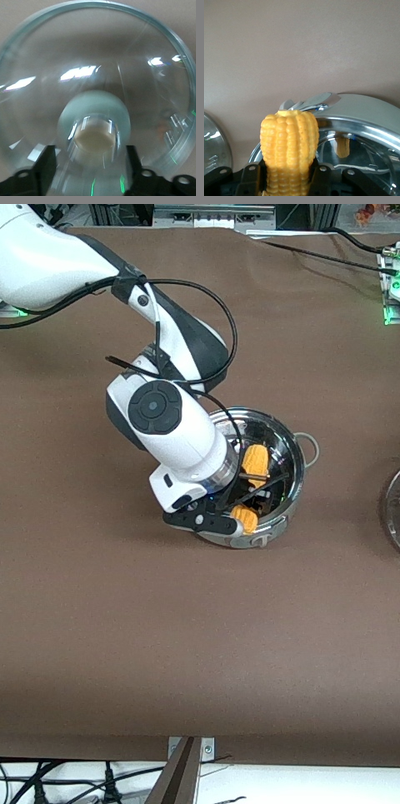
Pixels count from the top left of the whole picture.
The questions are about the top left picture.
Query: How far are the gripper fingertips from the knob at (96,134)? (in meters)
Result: 0.02 m
